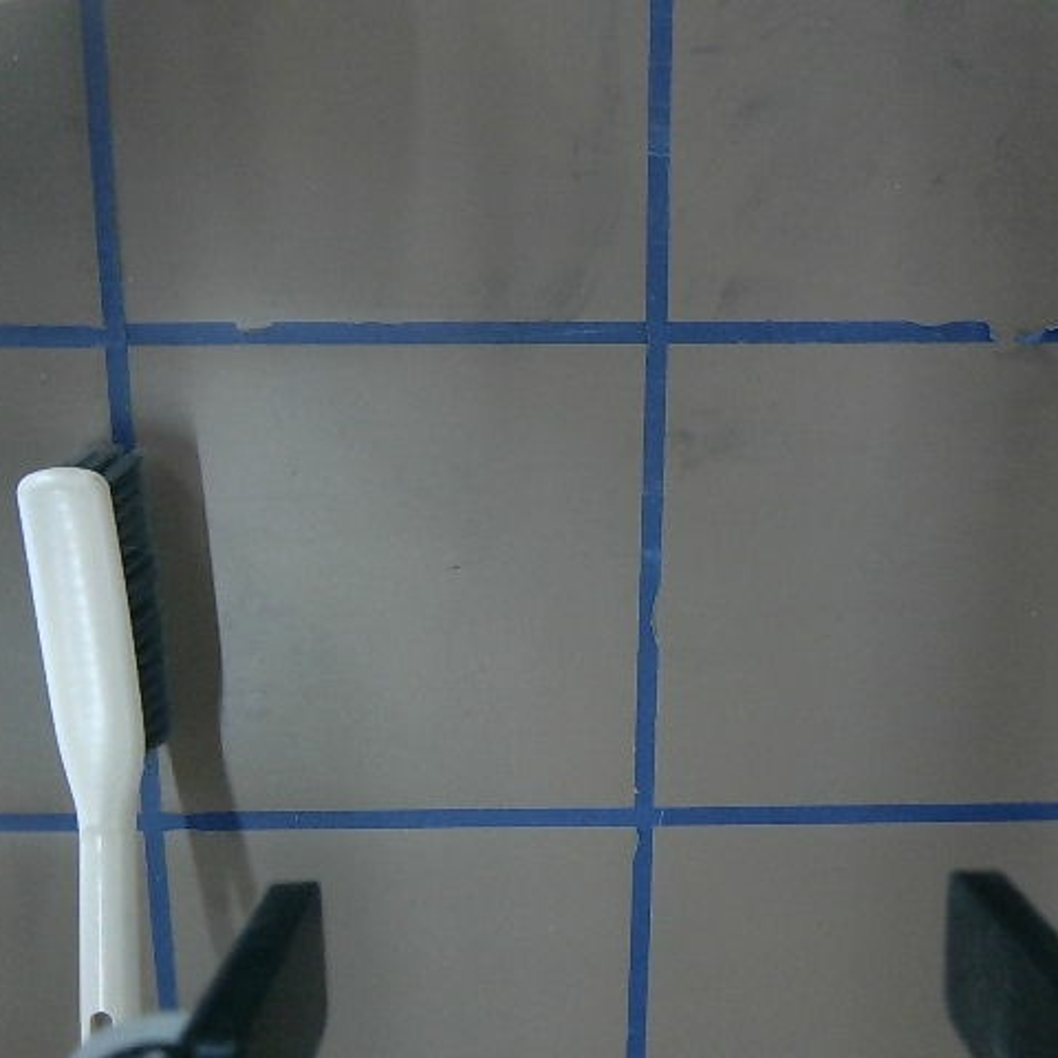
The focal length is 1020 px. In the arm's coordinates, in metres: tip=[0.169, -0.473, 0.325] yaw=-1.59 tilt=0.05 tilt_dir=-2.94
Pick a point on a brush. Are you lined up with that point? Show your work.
Brush: at (91, 563)
Going straight down, the gripper lands at: (573, 554)
Gap right in the picture ≈ -0.201 m
Gap up in the picture ≈ 0.009 m
Picture right, in the arm's axes = (cos(yaw), sin(yaw)) = (cos(-1.59), sin(-1.59)) = (-0.019, -1.000)
Picture up, in the arm's axes = (-sin(yaw), cos(yaw)) = (1.000, -0.019)
Move = gap right · picture right + gap up · picture up = -0.201 · (-0.019, -1.000) + 0.009 · (1.000, -0.019) = (0.013, 0.201) m
New position = tip + move = (0.169, -0.473) + (0.013, 0.201) = (0.182, -0.272) m
Length of the move = √(0.013² + 0.201²) = 0.201 m
Lined up (within 0.02 m)? 0.201 ≥ 0.02, so no
